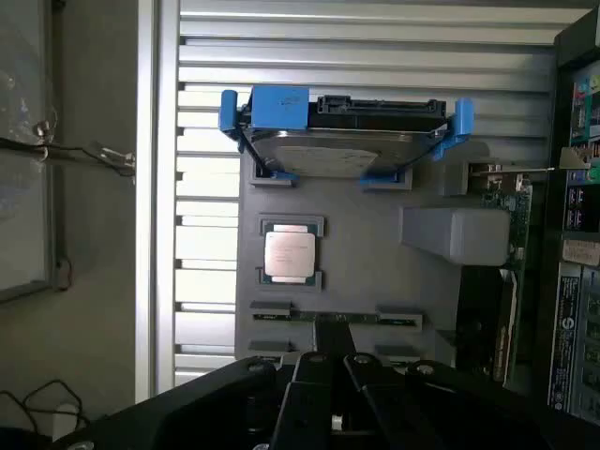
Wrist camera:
(1) Estimate the distance from the camera to the spot at pixel (519, 229). [inches] Leave out the unit.
Solution: 9.8
(2) Checking: how far is the spot at pixel (415, 120) from my camera right now? [inches] Leave out the unit.
Solution: 6.8
(3) 21 inches: is the spot at pixel (447, 358) farther than that from the camera? True or false?
Solution: false
(4) Find the depth of the spot at pixel (67, 202). [inches] Leave out the unit.
Solution: 46.0
